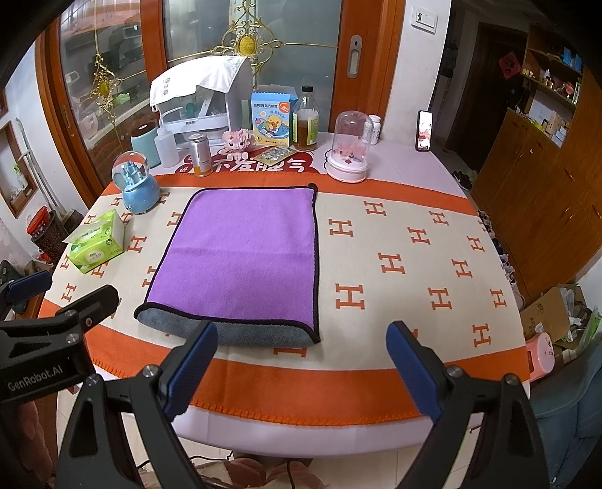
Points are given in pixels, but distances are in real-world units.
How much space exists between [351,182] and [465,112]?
2970 millimetres

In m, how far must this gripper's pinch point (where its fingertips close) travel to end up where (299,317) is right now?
0.208

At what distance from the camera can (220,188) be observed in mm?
498

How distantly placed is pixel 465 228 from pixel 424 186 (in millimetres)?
169

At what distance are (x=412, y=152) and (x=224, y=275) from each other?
73.9cm

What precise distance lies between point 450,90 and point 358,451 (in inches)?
137.37

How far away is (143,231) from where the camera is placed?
42.2 centimetres

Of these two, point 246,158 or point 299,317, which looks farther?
point 246,158

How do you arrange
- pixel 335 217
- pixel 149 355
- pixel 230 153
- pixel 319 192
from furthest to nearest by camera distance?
pixel 230 153 → pixel 319 192 → pixel 335 217 → pixel 149 355

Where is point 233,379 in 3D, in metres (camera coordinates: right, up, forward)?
(-0.093, -0.165, 0.274)

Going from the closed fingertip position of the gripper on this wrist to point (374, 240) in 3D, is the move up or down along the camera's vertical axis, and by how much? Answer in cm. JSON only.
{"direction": "up", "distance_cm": 7.0}

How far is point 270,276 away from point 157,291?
204mm

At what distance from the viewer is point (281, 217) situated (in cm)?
44.6

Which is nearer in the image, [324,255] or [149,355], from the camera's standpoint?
[149,355]

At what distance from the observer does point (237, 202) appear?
47.0 cm

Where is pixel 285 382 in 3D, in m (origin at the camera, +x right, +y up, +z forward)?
(-0.022, -0.166, 0.277)

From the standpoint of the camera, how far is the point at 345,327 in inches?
12.91

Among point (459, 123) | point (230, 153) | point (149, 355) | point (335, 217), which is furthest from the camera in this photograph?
point (459, 123)

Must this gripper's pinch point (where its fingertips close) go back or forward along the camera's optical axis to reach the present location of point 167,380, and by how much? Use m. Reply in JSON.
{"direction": "back", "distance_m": 0.062}

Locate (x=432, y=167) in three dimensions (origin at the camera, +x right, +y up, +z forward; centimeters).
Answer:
(44.4, 31.0, 64.7)

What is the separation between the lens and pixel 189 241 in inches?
15.90

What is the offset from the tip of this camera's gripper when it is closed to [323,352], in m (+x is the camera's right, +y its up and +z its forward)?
(0.030, -0.096, 0.176)

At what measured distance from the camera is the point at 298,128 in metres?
0.572

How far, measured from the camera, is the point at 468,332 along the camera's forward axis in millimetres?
316

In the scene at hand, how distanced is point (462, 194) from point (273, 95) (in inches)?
24.71

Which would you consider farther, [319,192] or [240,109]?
[240,109]

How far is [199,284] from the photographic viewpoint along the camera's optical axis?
13.87 inches
